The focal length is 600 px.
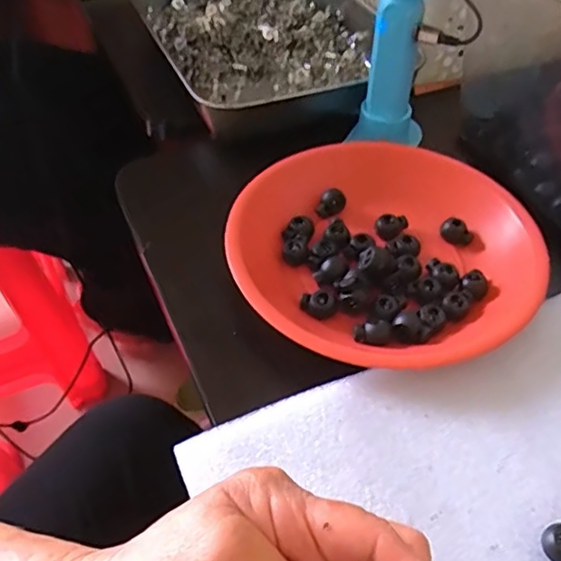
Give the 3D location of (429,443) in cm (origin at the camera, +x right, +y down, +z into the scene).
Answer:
(7.5, 8.2, 29.6)

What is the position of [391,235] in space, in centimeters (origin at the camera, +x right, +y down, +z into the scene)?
(7.5, -3.0, 40.6)

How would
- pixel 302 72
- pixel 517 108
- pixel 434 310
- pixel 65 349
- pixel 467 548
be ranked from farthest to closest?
pixel 65 349 → pixel 302 72 → pixel 517 108 → pixel 434 310 → pixel 467 548

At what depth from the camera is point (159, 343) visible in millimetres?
1246

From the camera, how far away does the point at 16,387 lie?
1040mm

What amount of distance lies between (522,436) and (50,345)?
2.955 feet

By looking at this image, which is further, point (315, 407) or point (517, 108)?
point (517, 108)

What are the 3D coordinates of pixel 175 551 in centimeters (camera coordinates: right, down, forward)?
(-3.5, 9.1, 19.7)

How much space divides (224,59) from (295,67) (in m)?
0.07

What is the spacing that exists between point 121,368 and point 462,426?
1.04 m

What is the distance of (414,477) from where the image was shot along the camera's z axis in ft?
0.93

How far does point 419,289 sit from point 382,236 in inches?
2.25

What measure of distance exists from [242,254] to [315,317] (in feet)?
0.20

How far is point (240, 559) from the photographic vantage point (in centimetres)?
19.1

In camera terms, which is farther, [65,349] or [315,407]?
[65,349]

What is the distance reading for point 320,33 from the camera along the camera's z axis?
1.940 ft

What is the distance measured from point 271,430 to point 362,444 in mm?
47

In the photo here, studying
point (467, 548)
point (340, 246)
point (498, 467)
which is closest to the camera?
point (467, 548)

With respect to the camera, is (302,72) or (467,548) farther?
(302,72)

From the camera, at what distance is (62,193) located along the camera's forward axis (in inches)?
30.01

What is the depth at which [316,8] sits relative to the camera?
2.004ft

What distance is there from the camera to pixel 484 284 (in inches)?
14.54

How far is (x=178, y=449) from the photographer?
298 millimetres
